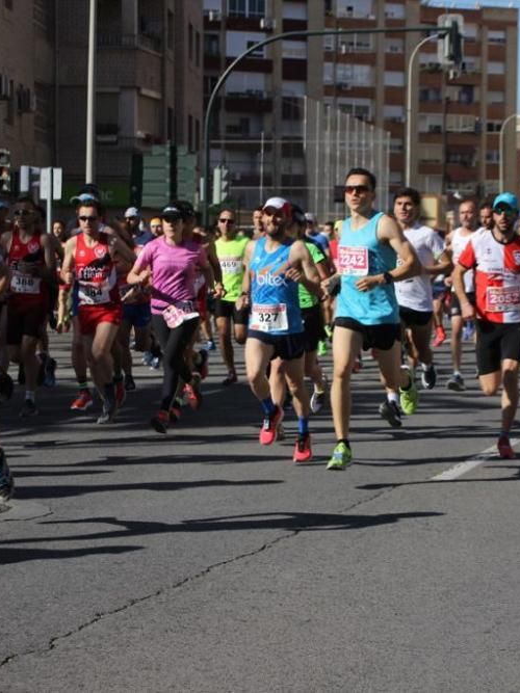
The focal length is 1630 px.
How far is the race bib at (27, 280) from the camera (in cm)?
1450.8
